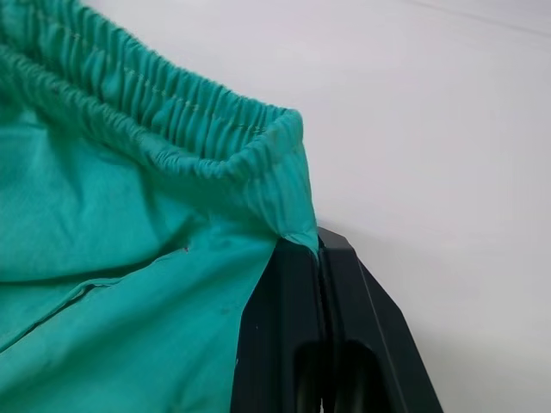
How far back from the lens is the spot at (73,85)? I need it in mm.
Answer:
88 millimeters.
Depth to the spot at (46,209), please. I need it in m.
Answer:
Looks like 0.104 meters.
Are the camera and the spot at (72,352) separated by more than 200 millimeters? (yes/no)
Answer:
No.
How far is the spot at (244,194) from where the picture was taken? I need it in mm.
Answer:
Maybe 76 millimeters.
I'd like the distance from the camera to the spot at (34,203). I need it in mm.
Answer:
I'd estimate 104 millimeters.
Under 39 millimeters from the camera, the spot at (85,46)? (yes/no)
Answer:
No.
